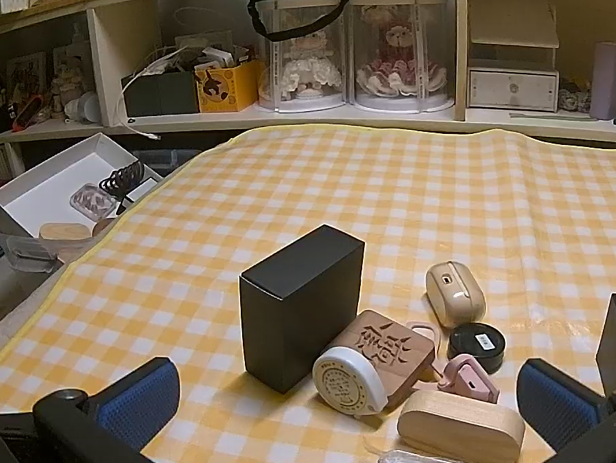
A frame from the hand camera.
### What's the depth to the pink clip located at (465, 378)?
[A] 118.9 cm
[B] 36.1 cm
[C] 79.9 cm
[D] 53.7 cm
B

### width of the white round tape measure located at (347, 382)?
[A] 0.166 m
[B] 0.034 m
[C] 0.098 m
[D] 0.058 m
D

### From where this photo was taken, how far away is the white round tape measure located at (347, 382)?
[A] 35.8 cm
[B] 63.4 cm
A

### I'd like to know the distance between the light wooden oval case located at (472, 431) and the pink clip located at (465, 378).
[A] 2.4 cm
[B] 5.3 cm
B

